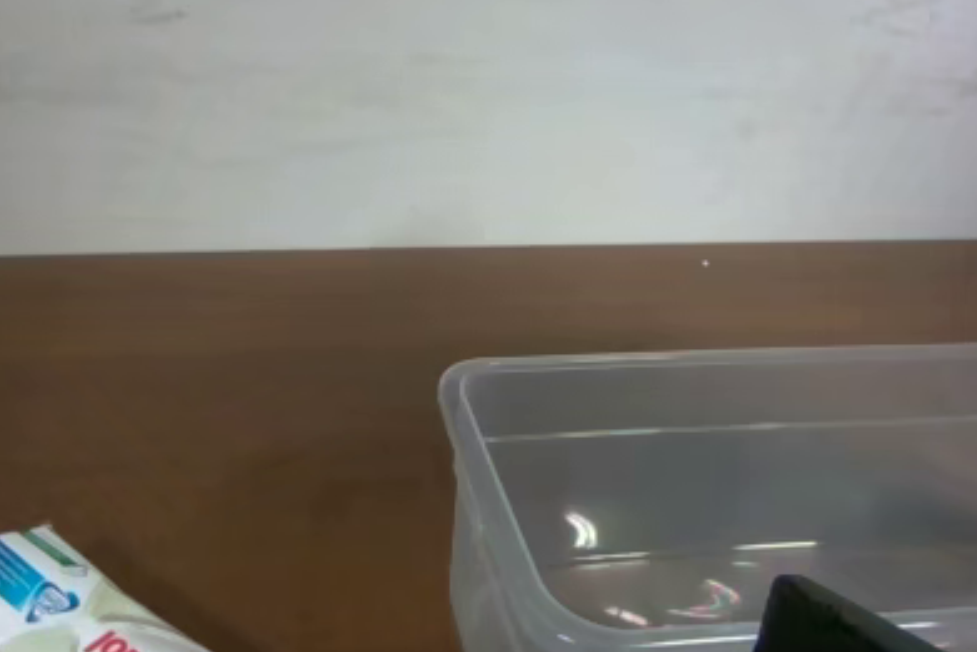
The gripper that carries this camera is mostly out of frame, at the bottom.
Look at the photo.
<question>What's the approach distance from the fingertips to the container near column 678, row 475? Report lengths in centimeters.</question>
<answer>Estimated 20.0 cm.</answer>
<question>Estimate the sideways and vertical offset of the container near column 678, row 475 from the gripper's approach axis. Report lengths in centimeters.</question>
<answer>Shift 12.4 cm to the right and 12.3 cm down.</answer>
